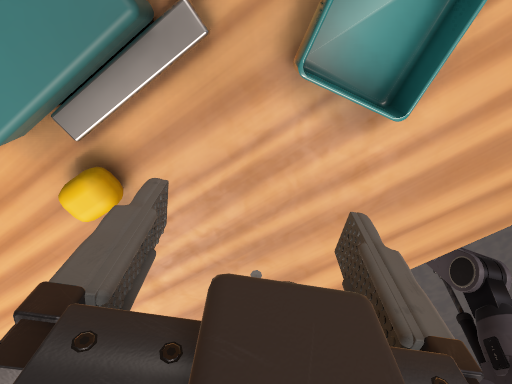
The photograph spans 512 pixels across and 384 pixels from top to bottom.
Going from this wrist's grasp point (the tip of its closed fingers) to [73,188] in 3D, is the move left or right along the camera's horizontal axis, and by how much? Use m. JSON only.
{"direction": "left", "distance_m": 0.188}

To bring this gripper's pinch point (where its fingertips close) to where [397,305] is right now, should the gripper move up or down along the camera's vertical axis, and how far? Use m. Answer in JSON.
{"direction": "down", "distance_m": 0.025}

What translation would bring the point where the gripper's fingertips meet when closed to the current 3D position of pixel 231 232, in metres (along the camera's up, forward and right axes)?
(-0.038, 0.220, -0.032)

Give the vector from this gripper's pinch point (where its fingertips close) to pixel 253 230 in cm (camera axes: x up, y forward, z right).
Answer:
(-3.6, 21.8, -0.4)

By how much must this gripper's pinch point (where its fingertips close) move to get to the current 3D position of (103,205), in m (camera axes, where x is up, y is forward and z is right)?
(0.000, 0.152, -0.162)

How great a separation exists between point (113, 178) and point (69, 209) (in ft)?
0.177

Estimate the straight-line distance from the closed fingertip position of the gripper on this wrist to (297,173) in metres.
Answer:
0.188

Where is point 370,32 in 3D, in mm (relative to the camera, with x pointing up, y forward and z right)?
(144, 264, 104)

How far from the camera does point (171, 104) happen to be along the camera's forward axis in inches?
11.80

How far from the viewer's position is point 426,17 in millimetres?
258

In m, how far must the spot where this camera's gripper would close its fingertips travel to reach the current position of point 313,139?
0.185

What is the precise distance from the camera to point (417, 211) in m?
0.361

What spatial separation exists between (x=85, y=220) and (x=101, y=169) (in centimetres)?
5.9

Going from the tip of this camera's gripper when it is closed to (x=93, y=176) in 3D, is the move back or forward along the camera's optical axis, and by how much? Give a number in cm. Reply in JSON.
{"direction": "forward", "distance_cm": 14.6}

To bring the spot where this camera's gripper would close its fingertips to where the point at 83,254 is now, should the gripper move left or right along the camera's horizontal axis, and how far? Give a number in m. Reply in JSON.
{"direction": "left", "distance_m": 0.055}

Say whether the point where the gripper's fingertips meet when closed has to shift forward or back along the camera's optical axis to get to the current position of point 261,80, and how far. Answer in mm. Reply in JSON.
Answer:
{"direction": "forward", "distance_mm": 130}

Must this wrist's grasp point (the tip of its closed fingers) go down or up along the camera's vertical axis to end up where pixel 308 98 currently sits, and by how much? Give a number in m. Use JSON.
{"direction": "up", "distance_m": 0.109}

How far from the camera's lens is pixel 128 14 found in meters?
0.220

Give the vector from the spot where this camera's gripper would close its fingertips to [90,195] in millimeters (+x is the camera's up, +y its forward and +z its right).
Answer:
(10, 144, -171)

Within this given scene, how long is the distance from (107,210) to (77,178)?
0.144ft
